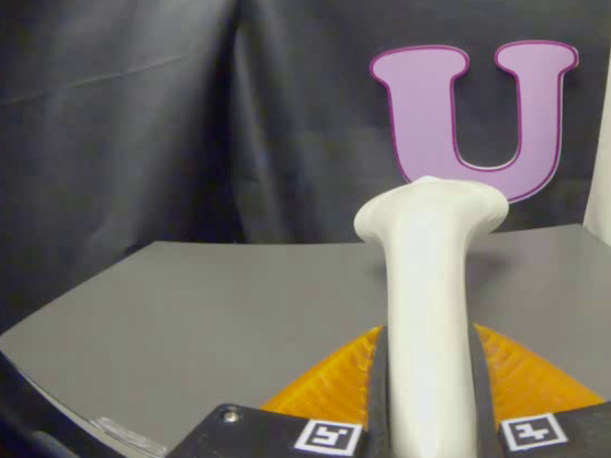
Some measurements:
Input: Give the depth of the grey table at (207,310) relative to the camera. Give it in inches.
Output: Looks like 10.6 in.
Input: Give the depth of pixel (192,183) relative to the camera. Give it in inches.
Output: Looks like 19.4 in.
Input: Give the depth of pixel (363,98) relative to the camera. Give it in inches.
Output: Looks like 20.8 in.
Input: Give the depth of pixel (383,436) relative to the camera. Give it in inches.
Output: Looks like 3.2 in.
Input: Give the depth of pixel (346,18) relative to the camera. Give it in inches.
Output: Looks like 18.7 in.
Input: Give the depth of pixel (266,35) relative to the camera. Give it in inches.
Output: Looks like 20.1 in.
